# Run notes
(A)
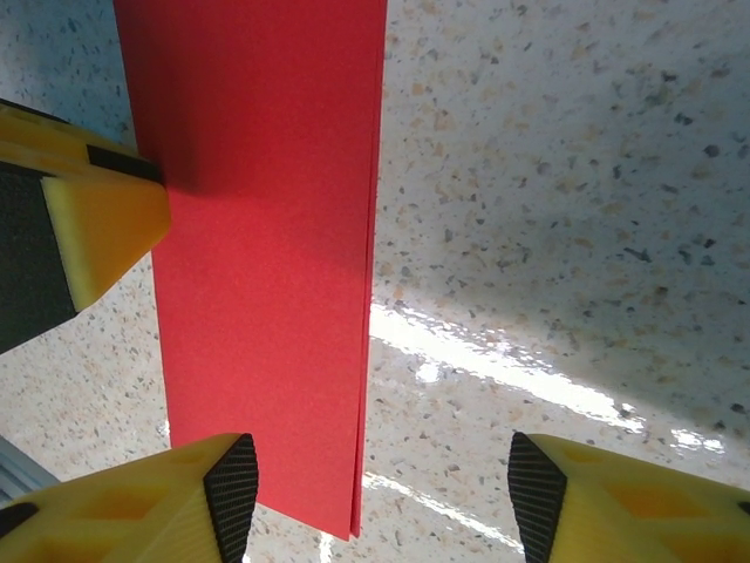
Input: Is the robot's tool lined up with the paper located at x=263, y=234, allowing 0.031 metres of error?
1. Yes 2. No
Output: 2
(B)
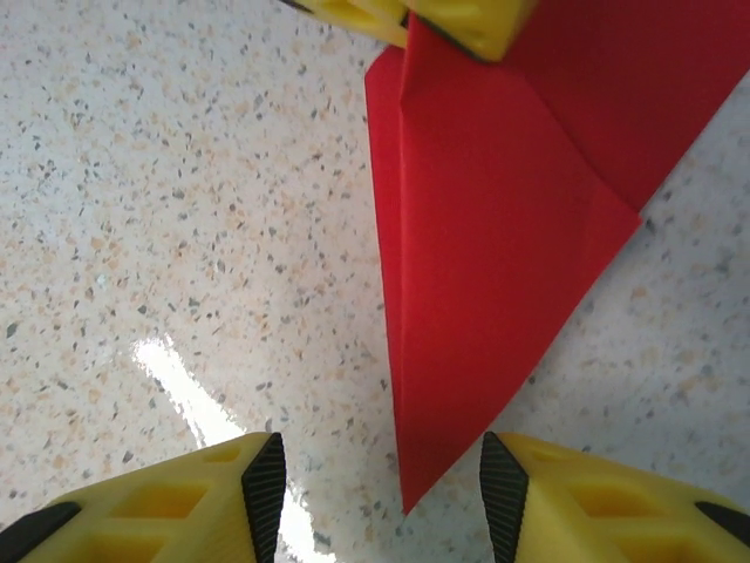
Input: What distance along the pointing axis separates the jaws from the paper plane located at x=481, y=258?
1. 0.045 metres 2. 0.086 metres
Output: 1
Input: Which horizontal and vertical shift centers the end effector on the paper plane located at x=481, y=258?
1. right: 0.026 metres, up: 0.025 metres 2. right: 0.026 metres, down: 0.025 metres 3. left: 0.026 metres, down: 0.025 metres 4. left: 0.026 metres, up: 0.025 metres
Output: 1
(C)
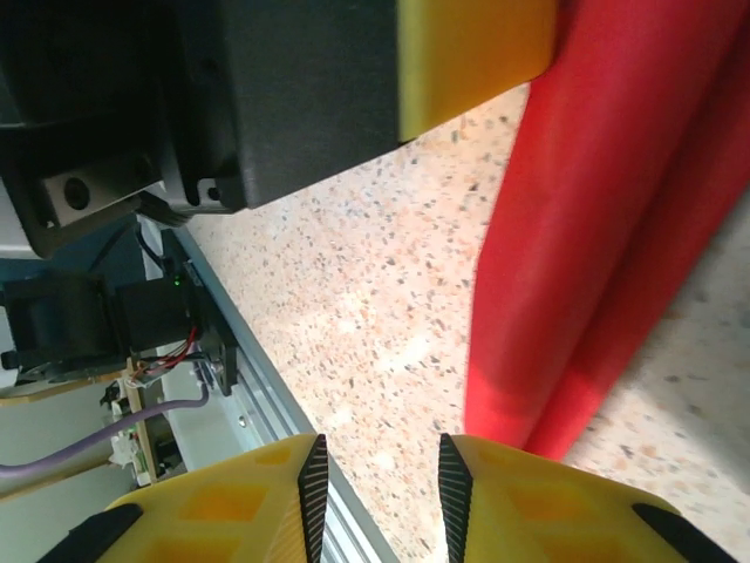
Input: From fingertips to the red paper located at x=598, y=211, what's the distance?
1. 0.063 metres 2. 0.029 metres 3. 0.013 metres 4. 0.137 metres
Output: 1
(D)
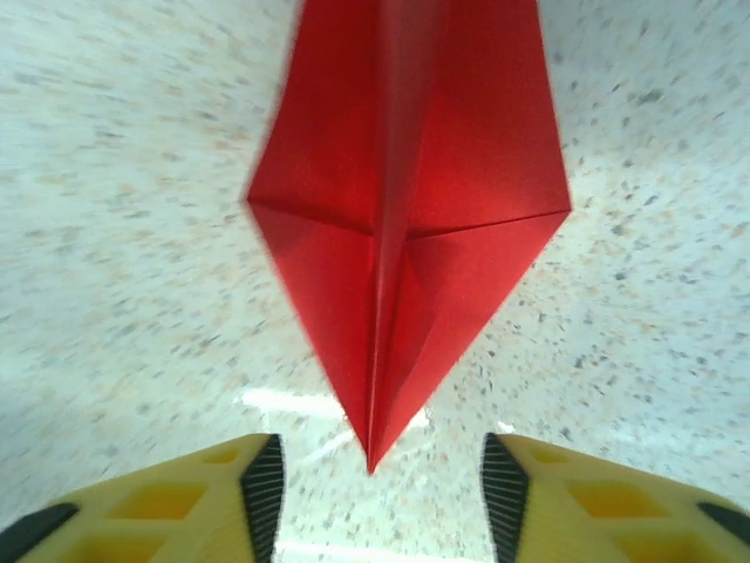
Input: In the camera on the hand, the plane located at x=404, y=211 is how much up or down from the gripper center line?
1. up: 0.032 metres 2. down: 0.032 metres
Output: 1
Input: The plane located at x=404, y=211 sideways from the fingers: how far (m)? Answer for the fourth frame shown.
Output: Right: 0.007 metres.
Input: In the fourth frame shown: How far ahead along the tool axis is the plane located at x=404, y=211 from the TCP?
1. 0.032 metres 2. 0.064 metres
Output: 2
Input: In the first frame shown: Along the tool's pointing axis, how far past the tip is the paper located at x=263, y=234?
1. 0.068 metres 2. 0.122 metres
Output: 1
